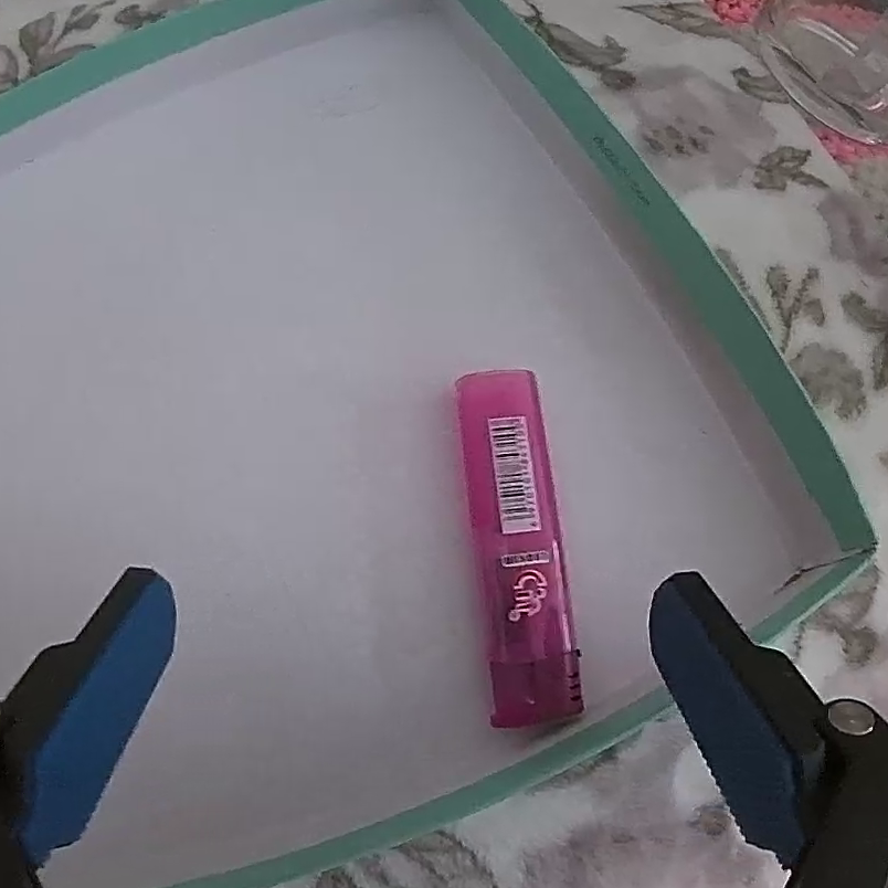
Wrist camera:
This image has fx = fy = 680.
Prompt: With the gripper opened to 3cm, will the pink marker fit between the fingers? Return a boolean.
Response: true

